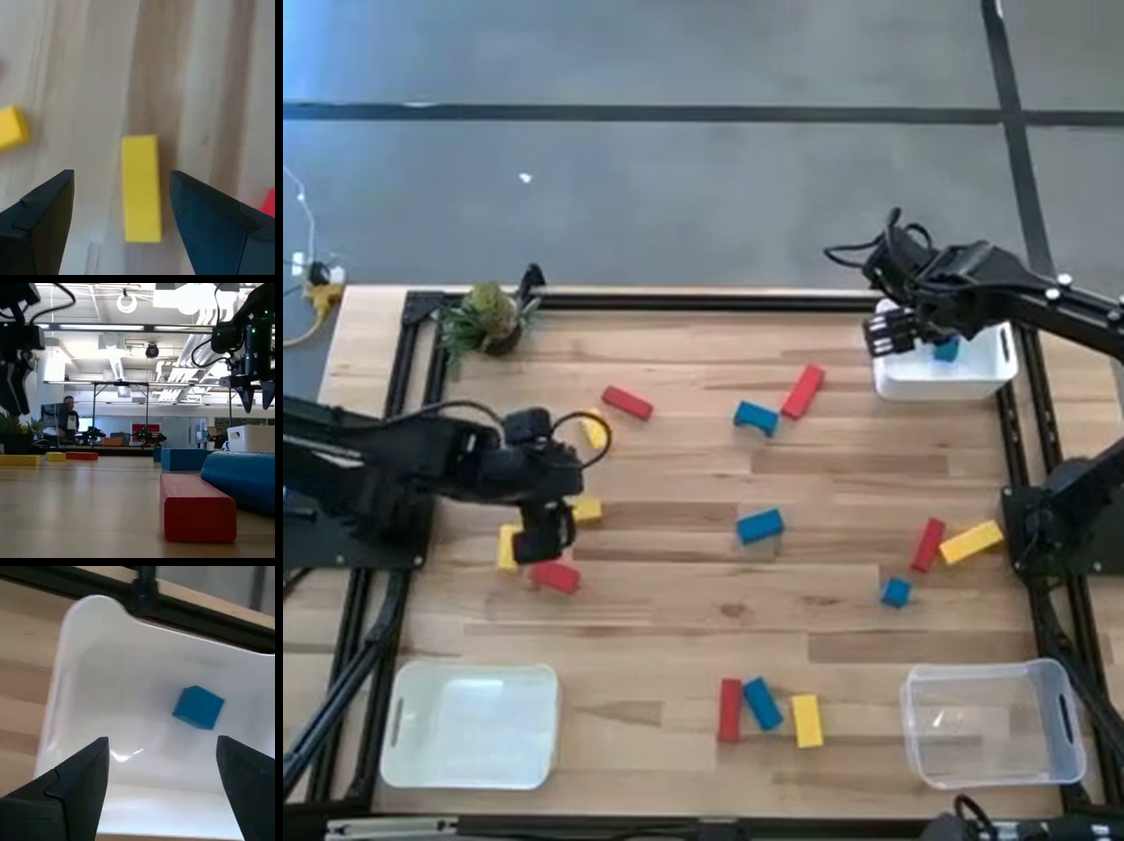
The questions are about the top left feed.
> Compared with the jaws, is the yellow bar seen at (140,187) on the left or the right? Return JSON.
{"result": "right"}
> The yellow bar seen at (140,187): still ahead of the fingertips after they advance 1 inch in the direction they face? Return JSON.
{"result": true}
